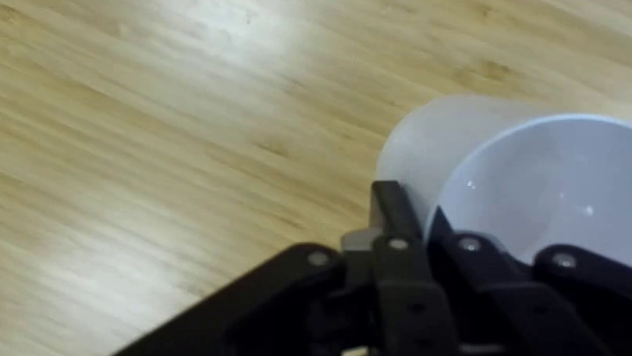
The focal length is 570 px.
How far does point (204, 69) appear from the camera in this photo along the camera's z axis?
29.7cm

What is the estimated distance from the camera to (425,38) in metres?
0.287

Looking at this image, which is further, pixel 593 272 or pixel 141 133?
pixel 141 133

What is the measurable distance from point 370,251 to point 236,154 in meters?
0.183

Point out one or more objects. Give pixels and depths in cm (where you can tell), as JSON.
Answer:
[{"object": "white mug", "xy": [570, 191]}, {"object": "table", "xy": [193, 62], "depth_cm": 29.7}]

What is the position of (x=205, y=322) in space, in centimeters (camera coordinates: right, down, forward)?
(-1.9, 2.5, 10.1)

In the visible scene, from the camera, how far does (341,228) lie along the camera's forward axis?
0.989 ft

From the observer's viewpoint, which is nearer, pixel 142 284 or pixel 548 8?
pixel 548 8

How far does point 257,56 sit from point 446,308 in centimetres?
21.9

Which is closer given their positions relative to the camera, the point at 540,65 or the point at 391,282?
the point at 391,282

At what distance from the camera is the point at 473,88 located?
28.8 centimetres

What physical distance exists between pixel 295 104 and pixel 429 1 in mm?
85

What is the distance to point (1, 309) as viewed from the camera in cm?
32.5

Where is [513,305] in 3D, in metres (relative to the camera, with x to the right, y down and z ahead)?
(0.034, 0.022, 0.101)

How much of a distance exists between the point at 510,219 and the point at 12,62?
264 mm

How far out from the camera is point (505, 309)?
100 millimetres

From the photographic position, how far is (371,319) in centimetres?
12.5

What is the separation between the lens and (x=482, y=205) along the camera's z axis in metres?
0.222
